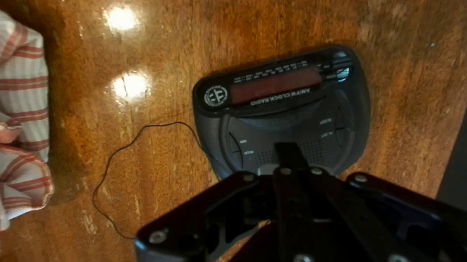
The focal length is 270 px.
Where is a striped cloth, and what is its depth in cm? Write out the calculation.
Position in the image: (26, 186)
Edge pixels: (26, 27), (26, 211)
Size in pixels = 211 - 27 = 184 px
Physical size ≈ 15.0 cm
Depth = focal length * physical size / size in pixels = 270 * 15.0 / 184 = 22.0 cm
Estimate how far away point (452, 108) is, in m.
0.24
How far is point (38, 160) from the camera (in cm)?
23.3
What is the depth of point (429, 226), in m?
0.10
